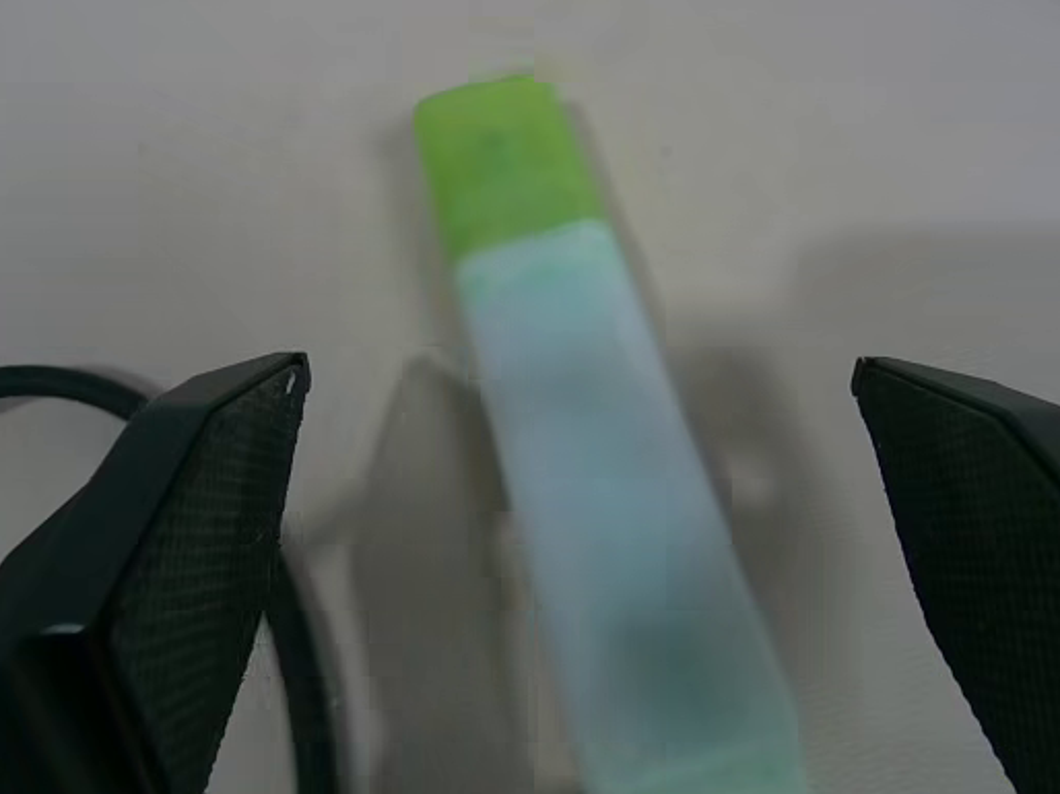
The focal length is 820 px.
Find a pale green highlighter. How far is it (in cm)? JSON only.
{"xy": [673, 689], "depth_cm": 8.7}
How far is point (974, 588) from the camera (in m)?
0.08
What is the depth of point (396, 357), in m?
0.12
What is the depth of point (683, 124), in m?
0.14
